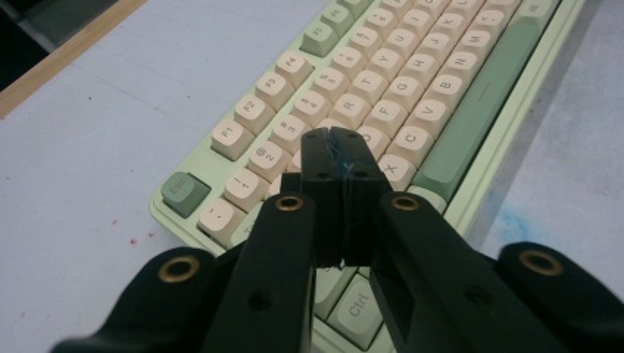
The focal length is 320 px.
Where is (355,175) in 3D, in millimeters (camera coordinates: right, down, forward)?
(12, 0, 88)

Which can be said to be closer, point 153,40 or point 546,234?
point 546,234

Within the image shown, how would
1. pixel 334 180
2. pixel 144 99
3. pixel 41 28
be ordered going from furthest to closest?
1. pixel 41 28
2. pixel 144 99
3. pixel 334 180

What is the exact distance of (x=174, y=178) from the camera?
0.522 feet

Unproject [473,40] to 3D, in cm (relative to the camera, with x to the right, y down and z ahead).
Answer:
(8.8, -7.5, 17.4)

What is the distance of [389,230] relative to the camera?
0.07 m

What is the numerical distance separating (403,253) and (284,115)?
0.12 metres

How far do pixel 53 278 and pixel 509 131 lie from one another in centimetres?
26.9

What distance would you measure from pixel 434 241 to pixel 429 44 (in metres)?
0.15

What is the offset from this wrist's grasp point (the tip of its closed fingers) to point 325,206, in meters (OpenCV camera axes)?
(-0.001, 0.013, -0.020)

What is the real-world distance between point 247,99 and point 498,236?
5.69 inches

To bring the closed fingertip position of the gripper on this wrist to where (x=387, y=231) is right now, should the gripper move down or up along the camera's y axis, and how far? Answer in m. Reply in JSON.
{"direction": "down", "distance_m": 0.017}

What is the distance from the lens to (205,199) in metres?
0.16

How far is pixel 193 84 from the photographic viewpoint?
0.26 m

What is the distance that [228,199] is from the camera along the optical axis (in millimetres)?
157

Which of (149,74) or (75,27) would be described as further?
(75,27)

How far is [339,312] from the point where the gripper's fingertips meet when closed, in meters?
0.06

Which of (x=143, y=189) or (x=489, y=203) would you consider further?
(x=143, y=189)

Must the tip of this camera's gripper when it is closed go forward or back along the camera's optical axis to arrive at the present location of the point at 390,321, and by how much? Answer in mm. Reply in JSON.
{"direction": "back", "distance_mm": 33}

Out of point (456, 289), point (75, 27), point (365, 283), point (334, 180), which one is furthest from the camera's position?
point (75, 27)

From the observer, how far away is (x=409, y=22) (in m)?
0.19

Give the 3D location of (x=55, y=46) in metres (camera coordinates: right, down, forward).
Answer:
(-1.040, -0.529, 1.282)

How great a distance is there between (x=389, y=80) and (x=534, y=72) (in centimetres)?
7.4

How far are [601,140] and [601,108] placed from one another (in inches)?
0.87

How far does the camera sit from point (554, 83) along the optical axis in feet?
0.60

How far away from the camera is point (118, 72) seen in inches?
11.58

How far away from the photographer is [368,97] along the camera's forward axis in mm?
172
